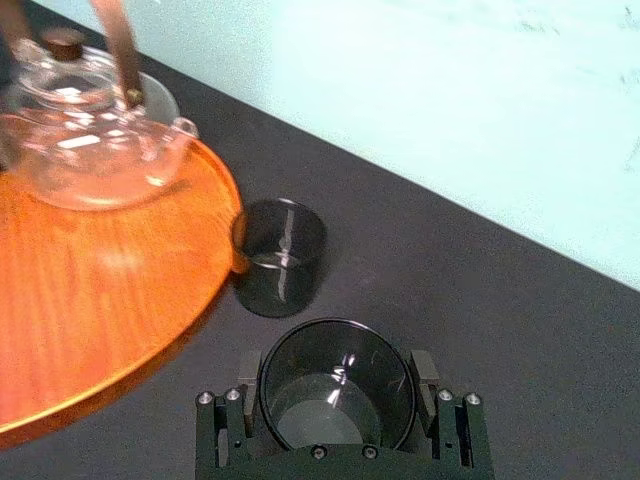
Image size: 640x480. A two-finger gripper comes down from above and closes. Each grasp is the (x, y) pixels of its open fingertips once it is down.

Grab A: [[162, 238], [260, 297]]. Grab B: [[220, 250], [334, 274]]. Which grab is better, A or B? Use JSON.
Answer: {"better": "B", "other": "finger_hits_object"}

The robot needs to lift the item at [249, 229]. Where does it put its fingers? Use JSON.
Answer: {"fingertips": [[216, 256], [336, 263]]}

